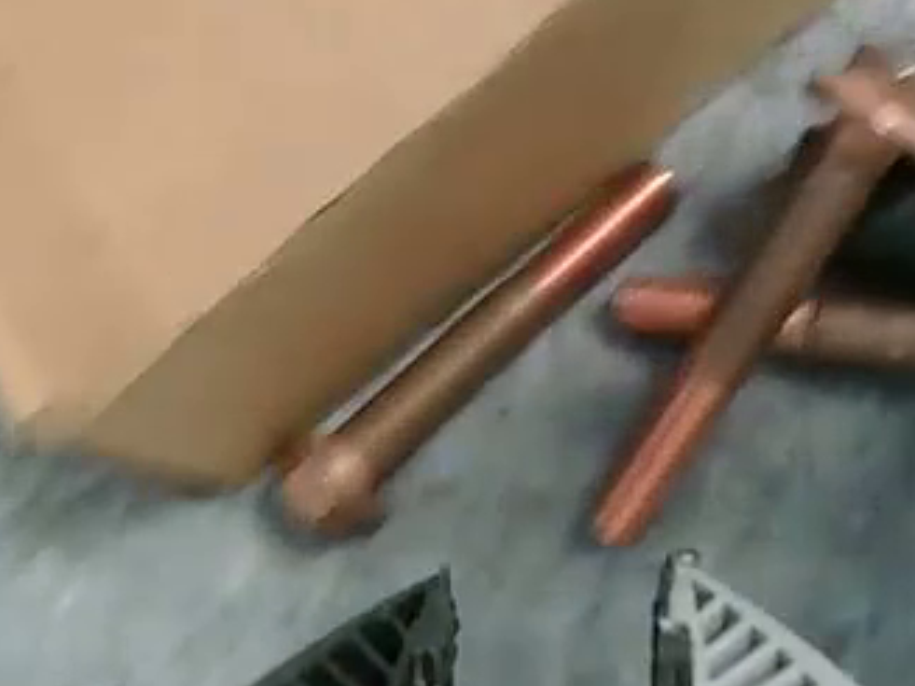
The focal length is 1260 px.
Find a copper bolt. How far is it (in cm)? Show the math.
Position in the image: (334, 480)
Edge pixels: (294, 521), (676, 201)
Span in the image = sqrt((676 - 294)^2 + (521 - 201)^2) = 498 px
True span: about 7.5 cm
Distance from the camera = focal length * true span / span in the image = 1260 * 7.5 / 498 = 19.0 cm
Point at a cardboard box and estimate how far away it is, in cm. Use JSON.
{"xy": [214, 49], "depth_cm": 22.8}
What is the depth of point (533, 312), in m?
0.19
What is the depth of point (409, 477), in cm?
19.8
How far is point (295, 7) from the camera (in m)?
0.23
